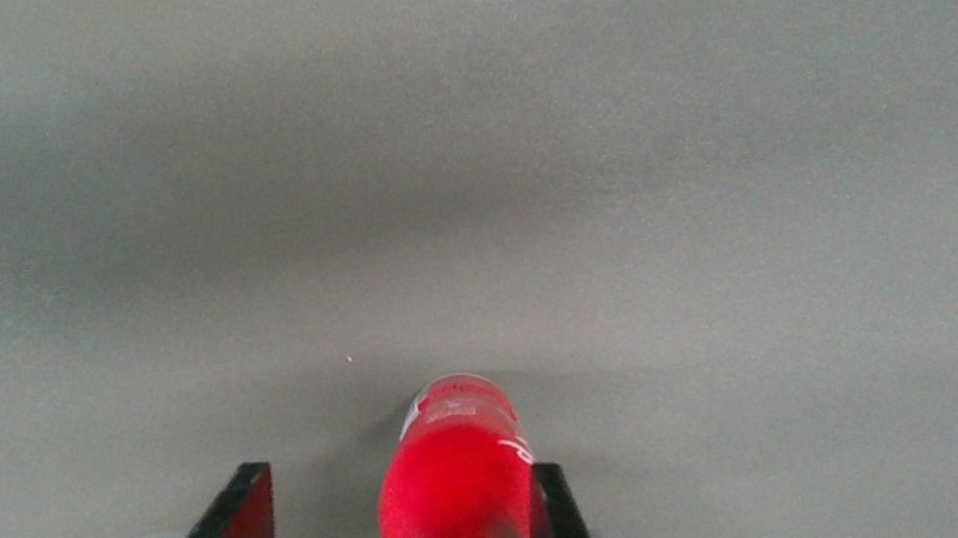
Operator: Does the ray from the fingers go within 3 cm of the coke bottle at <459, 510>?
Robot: Yep
